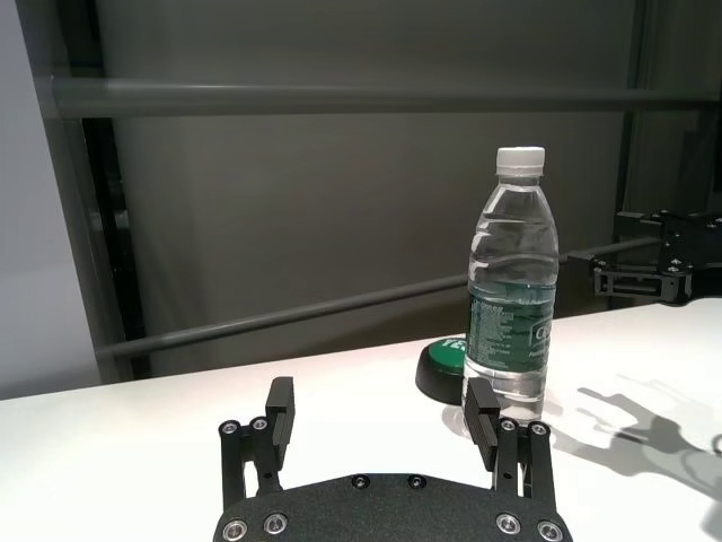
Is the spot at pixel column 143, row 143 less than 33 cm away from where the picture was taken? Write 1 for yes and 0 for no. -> 0
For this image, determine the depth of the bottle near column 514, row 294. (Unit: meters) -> Around 0.306 m
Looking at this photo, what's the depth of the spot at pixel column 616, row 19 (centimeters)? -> Around 112.7 cm
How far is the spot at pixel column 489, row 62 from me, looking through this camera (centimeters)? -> Around 100.5 cm
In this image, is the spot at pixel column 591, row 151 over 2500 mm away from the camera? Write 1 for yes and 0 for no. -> 0
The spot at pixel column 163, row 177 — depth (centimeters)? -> Around 78.7 cm
